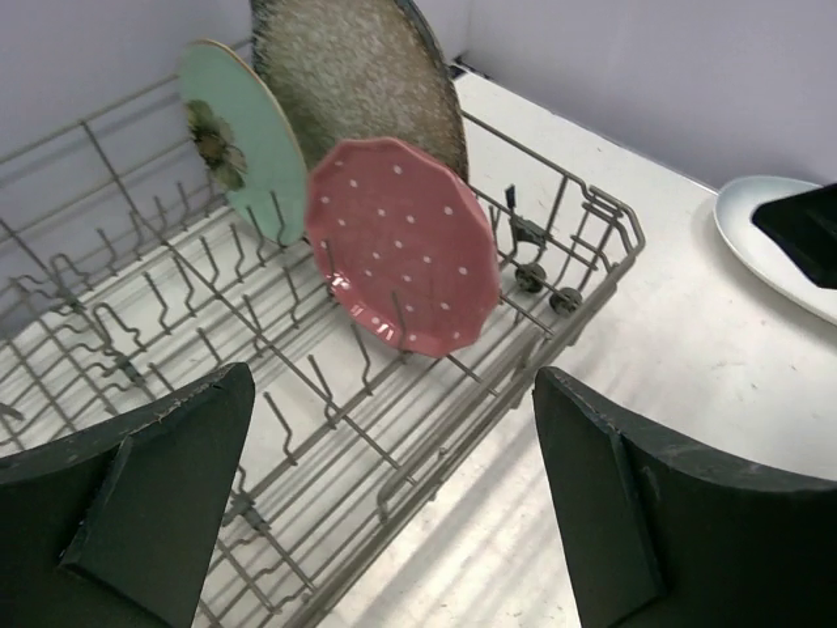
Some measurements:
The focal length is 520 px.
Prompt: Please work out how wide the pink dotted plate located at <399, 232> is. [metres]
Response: That'd be about 0.187 m.

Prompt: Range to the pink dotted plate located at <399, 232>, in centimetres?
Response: 42.5 cm, roughly.

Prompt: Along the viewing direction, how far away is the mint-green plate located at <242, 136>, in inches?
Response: 19.7 in or so.

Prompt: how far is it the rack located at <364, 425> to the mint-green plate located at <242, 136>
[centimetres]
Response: Approximately 30.4 cm.

